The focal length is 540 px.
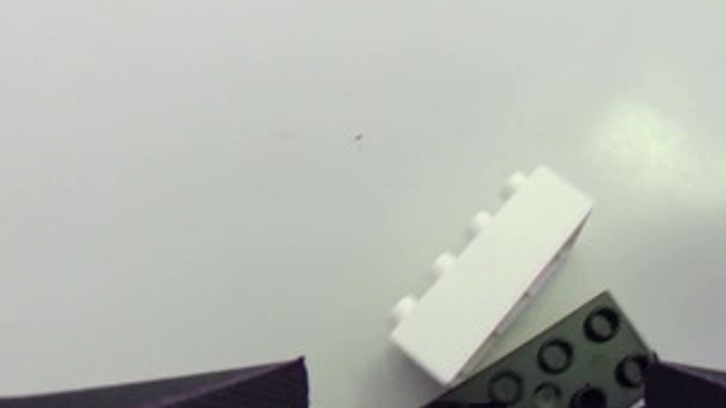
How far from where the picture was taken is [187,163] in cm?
20.3

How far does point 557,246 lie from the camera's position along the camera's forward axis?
134 mm

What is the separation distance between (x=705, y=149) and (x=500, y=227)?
0.097m

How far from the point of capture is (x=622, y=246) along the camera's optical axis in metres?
0.161

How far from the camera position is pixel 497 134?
0.185 m

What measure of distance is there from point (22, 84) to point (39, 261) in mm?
112

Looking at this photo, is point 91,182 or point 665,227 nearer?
point 665,227

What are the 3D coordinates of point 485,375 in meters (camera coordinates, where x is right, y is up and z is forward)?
(0.031, -0.045, 0.135)

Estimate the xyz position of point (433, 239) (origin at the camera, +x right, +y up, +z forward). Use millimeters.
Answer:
(23, -11, 173)

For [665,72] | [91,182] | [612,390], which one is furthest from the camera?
[91,182]

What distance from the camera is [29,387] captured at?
0.178 m

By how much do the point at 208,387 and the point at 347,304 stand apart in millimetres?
94

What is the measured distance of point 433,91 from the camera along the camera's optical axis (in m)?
0.197

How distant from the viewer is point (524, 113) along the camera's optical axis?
187 millimetres

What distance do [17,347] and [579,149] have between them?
233 millimetres

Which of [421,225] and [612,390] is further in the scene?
[421,225]

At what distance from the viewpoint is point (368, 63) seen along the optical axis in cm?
20.8
